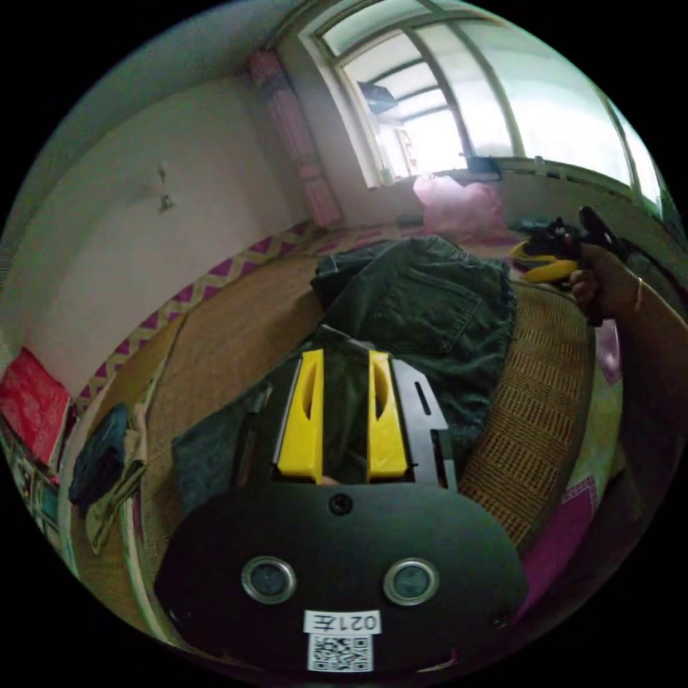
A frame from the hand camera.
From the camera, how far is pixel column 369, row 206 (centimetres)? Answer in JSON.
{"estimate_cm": 158.2}
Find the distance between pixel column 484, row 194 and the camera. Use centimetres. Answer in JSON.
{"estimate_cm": 65.4}
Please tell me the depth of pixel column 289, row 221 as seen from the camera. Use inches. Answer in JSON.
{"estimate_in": 75.6}
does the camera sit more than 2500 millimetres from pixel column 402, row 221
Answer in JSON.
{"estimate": false}
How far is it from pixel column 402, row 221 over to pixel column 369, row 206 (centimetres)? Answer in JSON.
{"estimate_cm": 37.1}
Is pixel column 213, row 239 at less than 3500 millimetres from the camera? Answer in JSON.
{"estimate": true}
